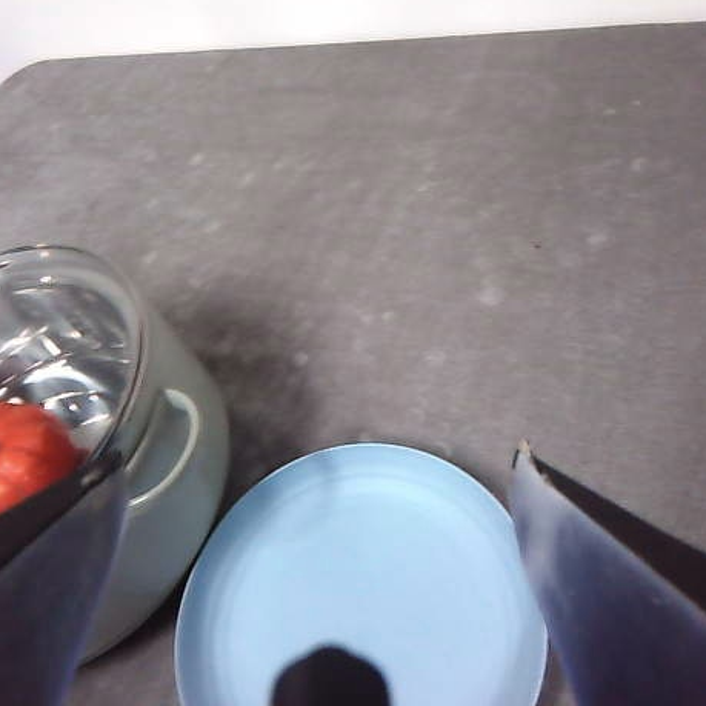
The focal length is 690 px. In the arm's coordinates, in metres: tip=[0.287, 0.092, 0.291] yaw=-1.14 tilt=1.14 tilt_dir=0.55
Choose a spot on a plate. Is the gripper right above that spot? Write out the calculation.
Plate: at (385, 569)
Where the gripper would land: below the image
Offset right in the image ≈ -0.026 m
Offset up in the image ≈ 0.103 m
Image right, in the arm's axes = (cos(yaw), sin(yaw)) = (cos(-1.14), sin(-1.14)) = (0.418, -0.909)
Image up, in the arm's axes = (-sin(yaw), cos(yaw)) = (0.909, 0.418)
Move = offset right × image right + offset up × image up = -0.026 × (0.418, -0.909) + 0.103 × (0.909, 0.418) = (0.083, 0.067) m
New position = tip + move = (0.287, 0.092) + (0.083, 0.067) = (0.370, 0.159) m
Length of the move = √(0.083² + 0.067²) = 0.107 m
Lined up (within 0.02 m)? 0.107 ≥ 0.02, so no
